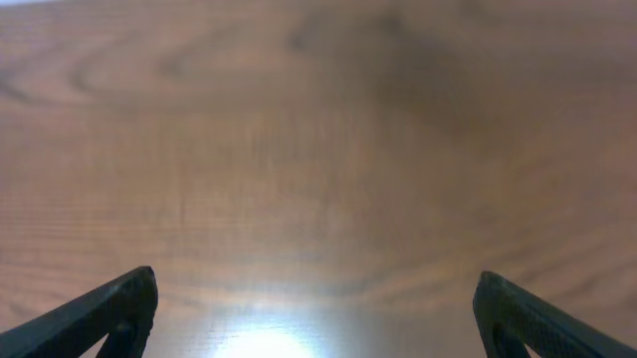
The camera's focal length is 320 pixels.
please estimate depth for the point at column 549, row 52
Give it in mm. 291
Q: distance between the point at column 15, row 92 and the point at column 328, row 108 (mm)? 344
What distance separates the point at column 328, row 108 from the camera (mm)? 308
